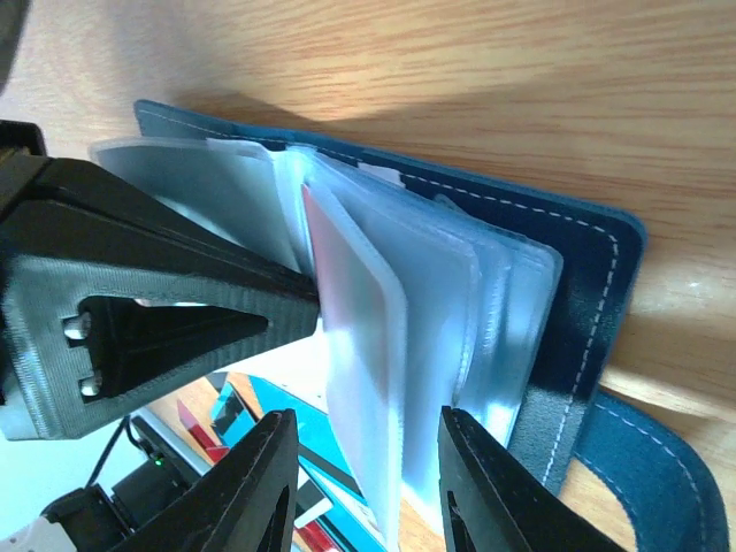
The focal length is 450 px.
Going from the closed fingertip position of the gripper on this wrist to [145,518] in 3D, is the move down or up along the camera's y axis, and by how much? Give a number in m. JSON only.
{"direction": "down", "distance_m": 0.226}

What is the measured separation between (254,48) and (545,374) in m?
0.103

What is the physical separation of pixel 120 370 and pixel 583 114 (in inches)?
5.18

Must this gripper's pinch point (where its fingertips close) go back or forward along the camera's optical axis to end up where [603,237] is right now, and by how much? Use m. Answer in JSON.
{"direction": "back", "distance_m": 0.021}

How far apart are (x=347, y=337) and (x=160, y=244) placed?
0.053m

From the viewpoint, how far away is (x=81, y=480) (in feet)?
2.474

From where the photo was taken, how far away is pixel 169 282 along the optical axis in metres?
0.110

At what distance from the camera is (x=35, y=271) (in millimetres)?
93

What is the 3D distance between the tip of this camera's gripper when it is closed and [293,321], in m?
0.049

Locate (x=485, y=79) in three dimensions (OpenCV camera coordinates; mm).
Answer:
(21, -33, 78)

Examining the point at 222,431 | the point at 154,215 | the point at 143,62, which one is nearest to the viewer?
the point at 154,215

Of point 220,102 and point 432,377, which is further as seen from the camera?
point 220,102

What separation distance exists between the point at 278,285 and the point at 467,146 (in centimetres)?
6.7

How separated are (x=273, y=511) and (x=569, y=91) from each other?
0.282 ft

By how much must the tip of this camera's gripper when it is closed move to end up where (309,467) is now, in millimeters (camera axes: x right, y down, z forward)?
(-29, 66, 136)

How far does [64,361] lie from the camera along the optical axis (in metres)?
0.108

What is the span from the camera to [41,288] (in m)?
0.095

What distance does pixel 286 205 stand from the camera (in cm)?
12.3

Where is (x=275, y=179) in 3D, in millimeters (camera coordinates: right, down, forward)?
(-24, -25, 120)

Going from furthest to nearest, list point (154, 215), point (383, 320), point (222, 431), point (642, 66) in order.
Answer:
point (222, 431)
point (154, 215)
point (383, 320)
point (642, 66)

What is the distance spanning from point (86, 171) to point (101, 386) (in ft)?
0.191

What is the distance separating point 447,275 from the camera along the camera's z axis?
0.268 feet

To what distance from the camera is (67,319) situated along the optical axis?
0.103 meters

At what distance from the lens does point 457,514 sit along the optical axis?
0.083m

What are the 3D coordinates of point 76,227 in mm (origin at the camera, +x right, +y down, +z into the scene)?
(-66, -11, 103)

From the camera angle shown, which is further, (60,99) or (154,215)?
(60,99)

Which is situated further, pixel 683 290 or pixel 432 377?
pixel 432 377
